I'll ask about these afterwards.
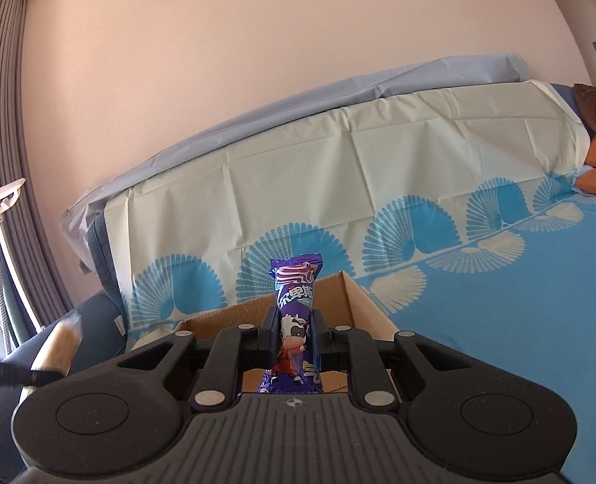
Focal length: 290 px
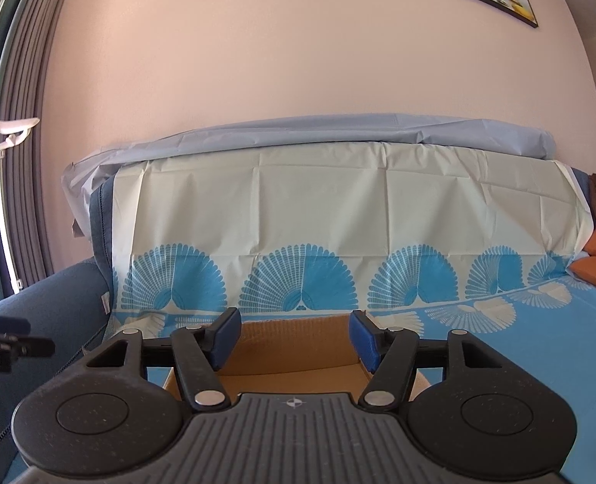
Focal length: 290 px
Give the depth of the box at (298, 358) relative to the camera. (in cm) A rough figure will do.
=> about 44 centimeters
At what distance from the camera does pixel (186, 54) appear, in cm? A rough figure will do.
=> about 74 centimeters
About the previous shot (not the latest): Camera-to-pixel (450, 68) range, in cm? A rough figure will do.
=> about 72 centimeters
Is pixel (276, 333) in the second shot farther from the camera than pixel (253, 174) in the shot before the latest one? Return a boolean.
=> false
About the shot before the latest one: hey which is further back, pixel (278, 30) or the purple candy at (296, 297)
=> pixel (278, 30)
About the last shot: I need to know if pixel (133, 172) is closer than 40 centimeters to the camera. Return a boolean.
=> false
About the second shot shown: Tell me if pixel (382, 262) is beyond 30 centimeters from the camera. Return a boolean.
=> true
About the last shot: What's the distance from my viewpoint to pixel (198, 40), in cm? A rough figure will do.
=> about 73 centimeters
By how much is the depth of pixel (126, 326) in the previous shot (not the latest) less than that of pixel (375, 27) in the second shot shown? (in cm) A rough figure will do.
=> 11 centimeters
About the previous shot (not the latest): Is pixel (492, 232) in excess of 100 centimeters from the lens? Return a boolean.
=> false
